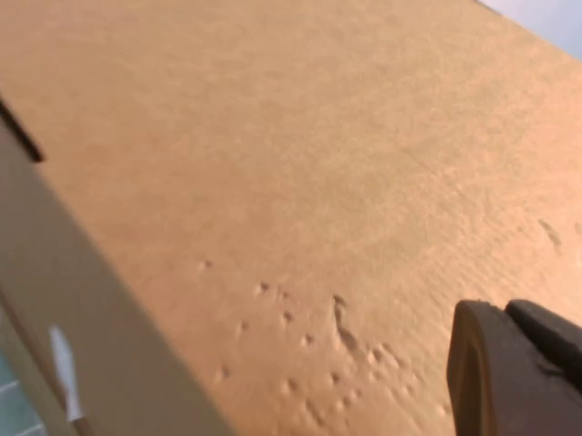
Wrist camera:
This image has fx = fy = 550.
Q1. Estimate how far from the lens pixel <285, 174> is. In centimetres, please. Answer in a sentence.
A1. Pixel <285, 174> has a depth from the camera of 20.1 centimetres.

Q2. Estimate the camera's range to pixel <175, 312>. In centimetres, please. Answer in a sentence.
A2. The camera is separated from pixel <175, 312> by 15.4 centimetres.

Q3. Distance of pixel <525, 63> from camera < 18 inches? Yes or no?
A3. Yes.

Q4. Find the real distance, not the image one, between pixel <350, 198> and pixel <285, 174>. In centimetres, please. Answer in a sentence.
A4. The actual distance between pixel <350, 198> and pixel <285, 174> is close to 2.5 centimetres.

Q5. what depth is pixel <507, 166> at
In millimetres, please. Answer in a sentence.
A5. From where the picture was taken, pixel <507, 166> is about 231 millimetres away.

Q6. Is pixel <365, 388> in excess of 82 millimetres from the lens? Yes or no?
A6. Yes.

